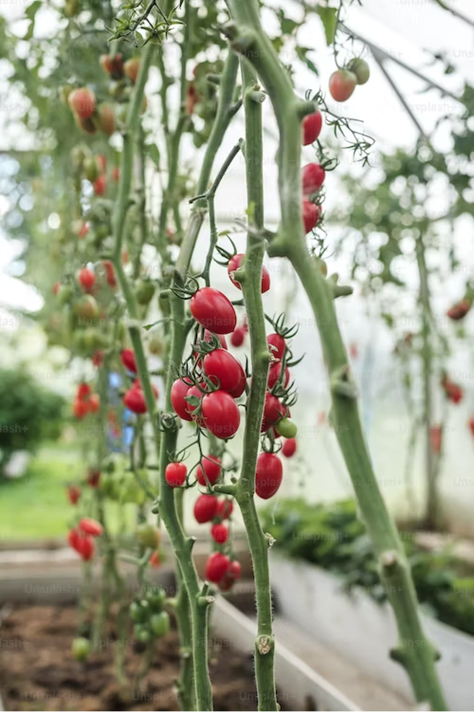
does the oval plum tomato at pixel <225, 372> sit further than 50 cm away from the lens Yes
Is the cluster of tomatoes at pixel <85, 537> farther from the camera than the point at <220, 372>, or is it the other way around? The cluster of tomatoes at pixel <85, 537>
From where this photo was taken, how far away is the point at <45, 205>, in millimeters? 2558 mm
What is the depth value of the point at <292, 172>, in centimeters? 85.8 cm
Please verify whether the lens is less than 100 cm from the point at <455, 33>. No
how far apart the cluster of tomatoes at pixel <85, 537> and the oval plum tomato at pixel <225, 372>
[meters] 1.051 m
